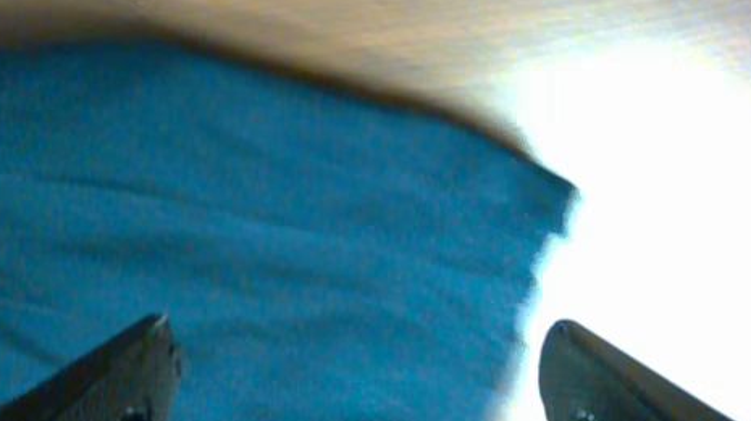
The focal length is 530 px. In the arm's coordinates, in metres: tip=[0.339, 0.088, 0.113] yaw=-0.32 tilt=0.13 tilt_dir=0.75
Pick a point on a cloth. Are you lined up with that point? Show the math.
Cloth: pixel (97, 184)
Spot straight below the gripper: (339, 146)
Offset right in the image ~ -0.093 m
Offset up in the image ~ -0.011 m
Image right, in the arm's axes = (cos(yaw), sin(yaw)) = (cos(-0.32), sin(-0.32)) = (0.949, -0.315)
Image up, in the arm's axes = (-sin(yaw), cos(yaw)) = (0.315, 0.949)
Move = offset right * image right + offset up * image up = -0.093 * (0.949, -0.315) + (-0.011) * (0.315, 0.949) = (-0.092, 0.019) m
Target = tip + move = (0.339, 0.088) + (-0.092, 0.019) = (0.247, 0.107) m
Distance to move = sqrt((-0.092)**2 + 0.019**2) = 0.094 m
Lined up (within 0.02 m)? 0.094 >= 0.02, so no
